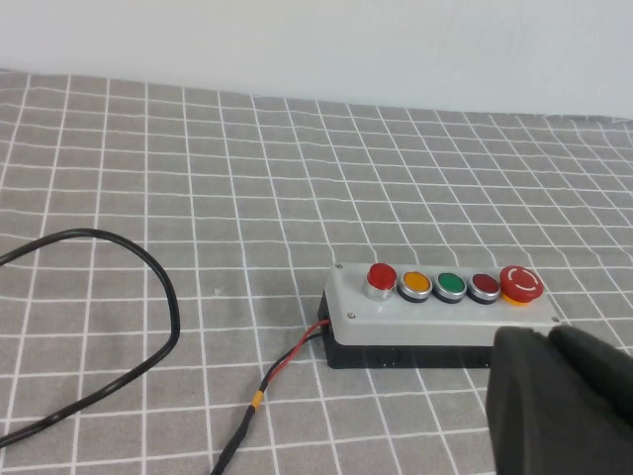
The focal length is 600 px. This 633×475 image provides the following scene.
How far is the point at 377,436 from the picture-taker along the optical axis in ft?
1.614

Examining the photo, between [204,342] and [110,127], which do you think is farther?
[110,127]

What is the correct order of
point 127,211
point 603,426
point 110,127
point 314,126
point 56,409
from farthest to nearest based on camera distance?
point 314,126
point 110,127
point 127,211
point 56,409
point 603,426

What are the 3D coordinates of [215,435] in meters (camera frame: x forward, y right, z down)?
(0.467, -0.073, 0.148)

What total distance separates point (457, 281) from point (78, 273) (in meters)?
0.347

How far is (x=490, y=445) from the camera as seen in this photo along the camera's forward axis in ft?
1.655

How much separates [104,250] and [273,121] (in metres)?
0.336

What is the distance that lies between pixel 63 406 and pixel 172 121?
0.431 m

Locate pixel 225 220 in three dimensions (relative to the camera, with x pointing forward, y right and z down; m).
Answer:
(0.657, -0.093, -0.027)

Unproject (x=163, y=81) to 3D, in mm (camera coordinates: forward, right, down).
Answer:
(844, -205, -229)

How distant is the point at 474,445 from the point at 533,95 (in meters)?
0.655

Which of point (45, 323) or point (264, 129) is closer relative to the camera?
point (45, 323)

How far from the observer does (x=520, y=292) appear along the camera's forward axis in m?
0.530

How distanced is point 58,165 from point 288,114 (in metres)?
0.323

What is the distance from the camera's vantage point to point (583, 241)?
2.456ft

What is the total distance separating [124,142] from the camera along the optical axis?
2.395ft

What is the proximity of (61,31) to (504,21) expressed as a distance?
60.6 cm

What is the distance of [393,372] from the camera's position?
543 millimetres

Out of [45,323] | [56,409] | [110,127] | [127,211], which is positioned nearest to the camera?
[56,409]

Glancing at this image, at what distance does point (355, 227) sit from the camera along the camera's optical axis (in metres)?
0.690

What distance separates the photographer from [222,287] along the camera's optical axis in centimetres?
58.2

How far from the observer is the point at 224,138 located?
777 millimetres

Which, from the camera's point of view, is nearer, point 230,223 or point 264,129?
point 230,223
